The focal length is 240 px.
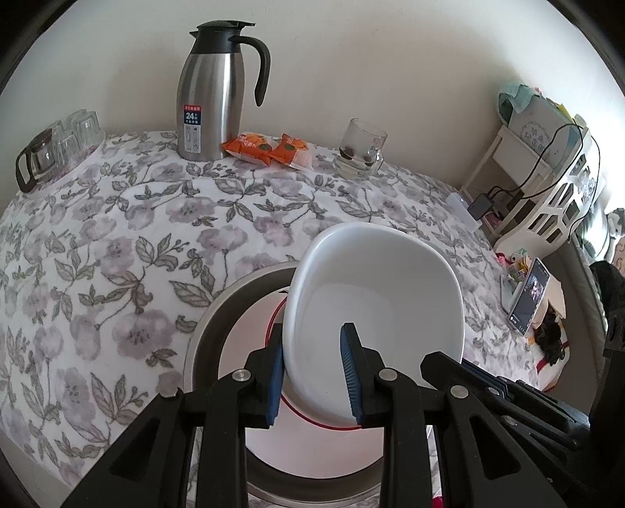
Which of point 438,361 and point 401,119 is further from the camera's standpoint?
point 401,119

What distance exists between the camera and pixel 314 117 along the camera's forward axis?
493 millimetres

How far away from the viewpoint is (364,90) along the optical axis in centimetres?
43.7

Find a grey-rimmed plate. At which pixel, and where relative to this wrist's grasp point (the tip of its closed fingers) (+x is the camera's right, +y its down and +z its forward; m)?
(219, 313), offset (-0.078, 0.003, 0.060)

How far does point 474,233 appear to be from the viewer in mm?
514

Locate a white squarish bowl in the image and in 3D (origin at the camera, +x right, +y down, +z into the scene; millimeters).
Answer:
[375,289], at (46, 15, 166)

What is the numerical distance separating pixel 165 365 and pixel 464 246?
22.67 inches

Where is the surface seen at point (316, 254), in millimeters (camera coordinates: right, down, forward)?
(2, -7, 124)

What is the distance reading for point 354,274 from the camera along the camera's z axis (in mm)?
161

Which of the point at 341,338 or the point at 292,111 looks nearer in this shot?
the point at 341,338

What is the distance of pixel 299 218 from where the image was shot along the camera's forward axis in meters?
0.36

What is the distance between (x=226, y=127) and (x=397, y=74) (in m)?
0.41

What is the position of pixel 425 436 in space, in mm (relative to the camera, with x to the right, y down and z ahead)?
(31, 46, 48)

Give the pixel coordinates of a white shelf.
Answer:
(535, 217)

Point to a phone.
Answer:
(529, 293)

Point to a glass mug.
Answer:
[361, 149]

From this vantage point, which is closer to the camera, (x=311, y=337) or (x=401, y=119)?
(x=311, y=337)

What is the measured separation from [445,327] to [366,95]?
549 mm

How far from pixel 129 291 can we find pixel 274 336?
235 millimetres

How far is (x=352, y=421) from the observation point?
0.309 ft

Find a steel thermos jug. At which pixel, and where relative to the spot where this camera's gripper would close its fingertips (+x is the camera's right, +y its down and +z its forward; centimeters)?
(213, 94), offset (-16.2, -32.4, 16.5)

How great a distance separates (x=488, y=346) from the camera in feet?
1.04

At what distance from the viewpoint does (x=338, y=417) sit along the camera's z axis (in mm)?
94
